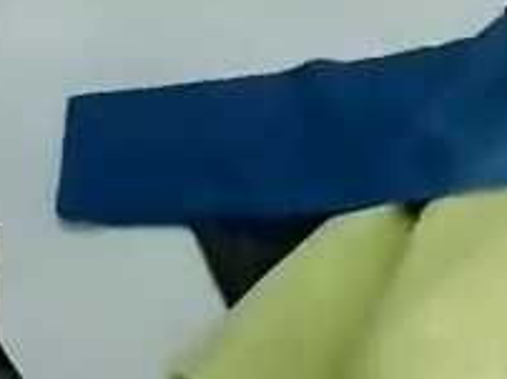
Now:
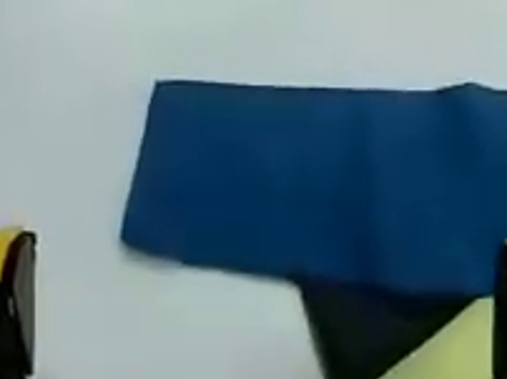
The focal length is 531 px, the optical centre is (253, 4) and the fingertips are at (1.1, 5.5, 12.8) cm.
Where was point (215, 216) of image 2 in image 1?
[124, 187]
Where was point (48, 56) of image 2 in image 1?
out of view
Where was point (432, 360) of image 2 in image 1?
[301, 264]
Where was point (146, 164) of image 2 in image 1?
[69, 159]
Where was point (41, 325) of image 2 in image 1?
out of view
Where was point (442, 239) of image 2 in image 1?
[304, 178]
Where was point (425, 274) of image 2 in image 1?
[291, 205]
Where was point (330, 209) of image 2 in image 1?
[212, 169]
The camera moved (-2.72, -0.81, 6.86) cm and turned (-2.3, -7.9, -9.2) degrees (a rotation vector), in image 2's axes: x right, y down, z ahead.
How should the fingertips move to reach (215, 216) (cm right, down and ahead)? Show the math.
Same point in image 1: (124, 187)
Lens distortion: significant, but it mostly cancels in the depth
Without the rotation = (124, 187) rotated by (2.3, 7.9, 9.2) degrees = (176, 143)
Shift in y = 143 - 216 = -73 px
Pixels from centre = 143 - 4 = 139 px
Depth = (focal length * move down - pixels from centre * move ahead) / shift = (531 * (-0.81) - 139 * 6.86) / (-73) = (-430.11 - 953.54) / (-73) = -1383.65 / (-73) = 19.0 cm
Right of the camera: about -1.4 cm
Down from the camera: about 8.0 cm
Offset = (right, down, depth) - fingertips = (-1.4, 8.0, 19.0) - (1.1, 5.5, 12.8) = (-2.5, 2.5, 6.2) cm
Between the fingers? no
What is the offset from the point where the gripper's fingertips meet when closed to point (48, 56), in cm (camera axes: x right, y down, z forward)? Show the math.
Same point in image 1: out of view, so can't triangulate
Estimated depth: about 26.0 cm
Right of the camera: about -10.6 cm
Down from the camera: about 2.7 cm
Offset = (right, down, depth) - fingertips = (-10.6, 2.7, 26.0) - (1.1, 5.5, 12.8) = (-11.7, -2.8, 13.2) cm
Between the fingers? no
